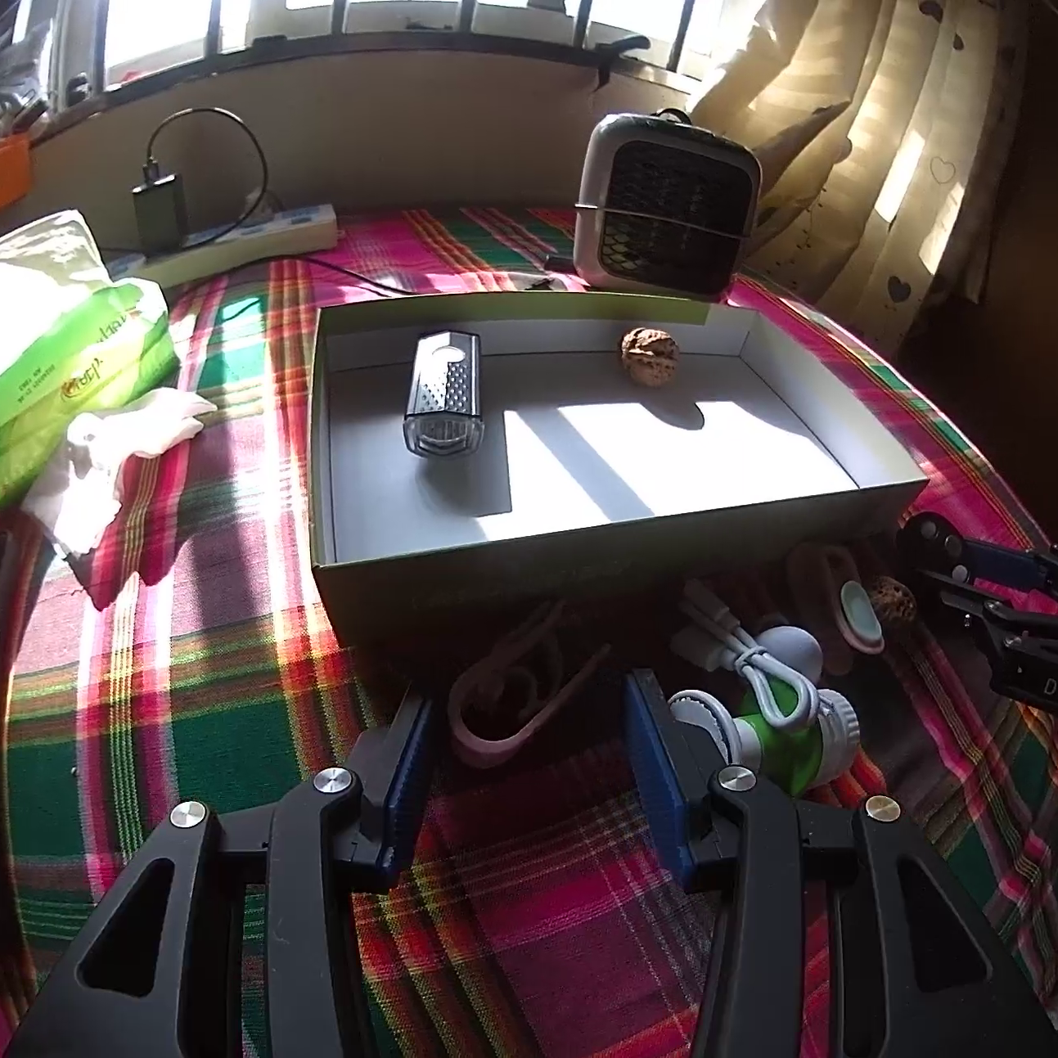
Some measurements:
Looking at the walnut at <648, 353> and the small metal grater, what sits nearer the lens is the small metal grater.
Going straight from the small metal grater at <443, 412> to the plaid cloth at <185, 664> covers 4.6 inches.
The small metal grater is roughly 1.0 inches across.
